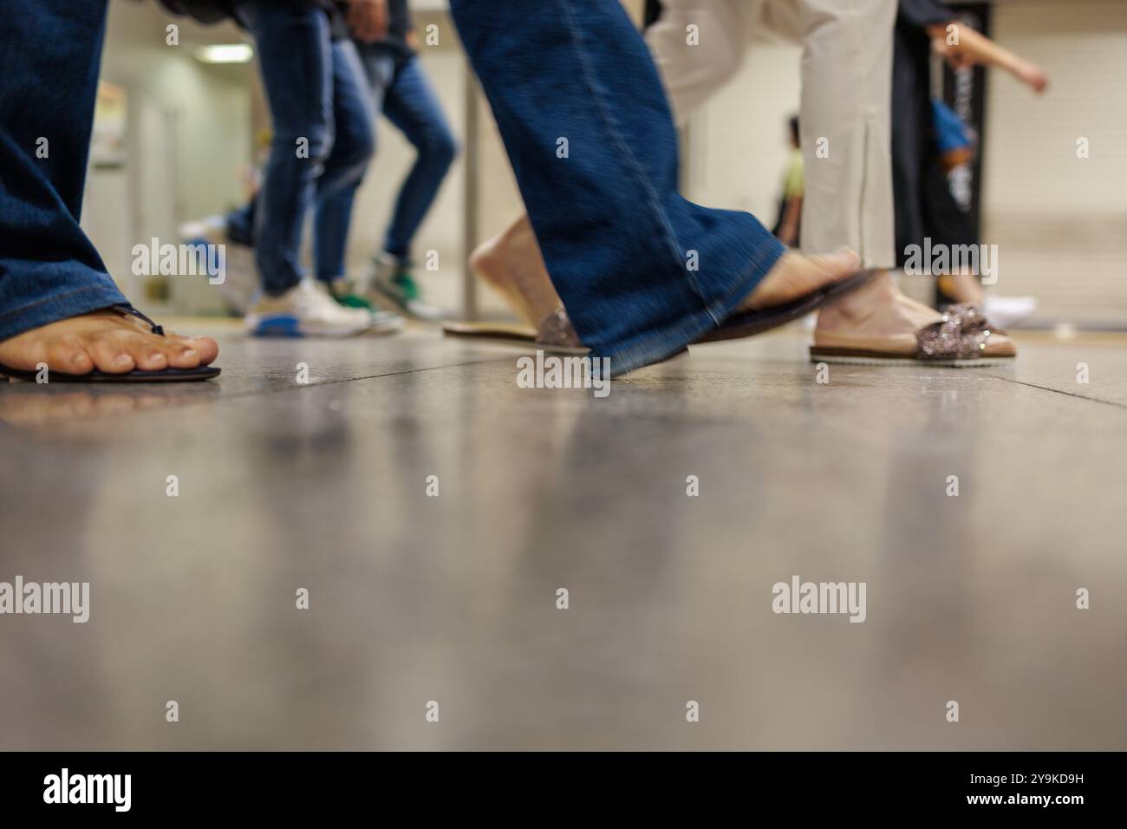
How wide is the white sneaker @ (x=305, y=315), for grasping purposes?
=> 0.3 feet.
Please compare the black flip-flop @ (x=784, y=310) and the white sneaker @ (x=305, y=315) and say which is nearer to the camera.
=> The black flip-flop.
